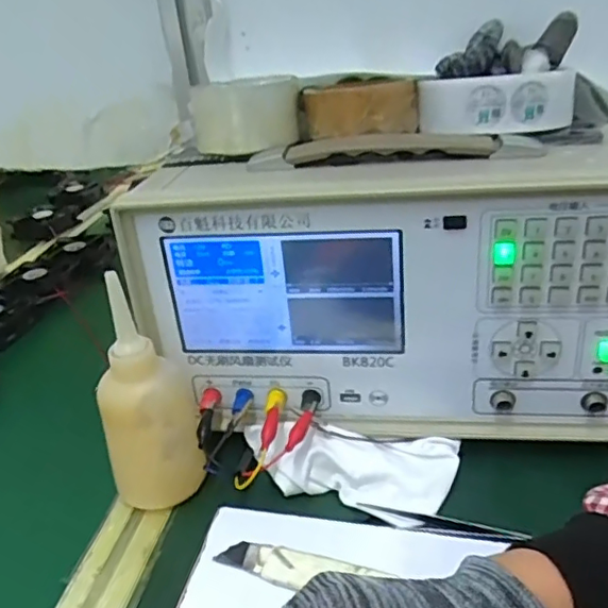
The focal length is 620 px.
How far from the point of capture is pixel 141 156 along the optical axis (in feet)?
1.942

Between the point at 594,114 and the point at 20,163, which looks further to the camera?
the point at 20,163

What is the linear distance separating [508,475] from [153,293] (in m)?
0.279

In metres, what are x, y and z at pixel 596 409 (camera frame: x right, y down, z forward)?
(0.196, 0.071, 0.413)

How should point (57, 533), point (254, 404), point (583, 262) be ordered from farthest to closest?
point (57, 533), point (254, 404), point (583, 262)

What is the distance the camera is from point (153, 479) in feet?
1.356

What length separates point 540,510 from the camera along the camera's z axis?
0.429m

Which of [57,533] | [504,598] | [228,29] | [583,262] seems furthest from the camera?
[57,533]

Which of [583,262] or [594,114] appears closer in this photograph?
[583,262]

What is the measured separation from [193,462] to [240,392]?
63 mm

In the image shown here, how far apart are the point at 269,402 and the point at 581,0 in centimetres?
37.3

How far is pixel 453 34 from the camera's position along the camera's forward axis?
0.527 m

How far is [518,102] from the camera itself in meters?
0.406

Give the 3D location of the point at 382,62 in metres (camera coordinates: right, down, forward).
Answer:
(0.079, -0.244, 0.621)

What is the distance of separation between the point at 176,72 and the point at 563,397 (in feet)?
1.313

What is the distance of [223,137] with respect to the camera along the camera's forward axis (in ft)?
1.453

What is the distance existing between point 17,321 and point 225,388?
0.341 m

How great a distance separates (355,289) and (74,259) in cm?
48.9

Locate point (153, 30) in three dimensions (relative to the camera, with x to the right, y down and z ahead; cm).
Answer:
(-12.5, -22.8, 51.3)

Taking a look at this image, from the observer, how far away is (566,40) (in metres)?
0.436

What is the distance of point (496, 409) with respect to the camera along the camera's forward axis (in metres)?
0.427

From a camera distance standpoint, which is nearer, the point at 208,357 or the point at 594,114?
the point at 208,357

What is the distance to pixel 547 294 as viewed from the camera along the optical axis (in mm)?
386
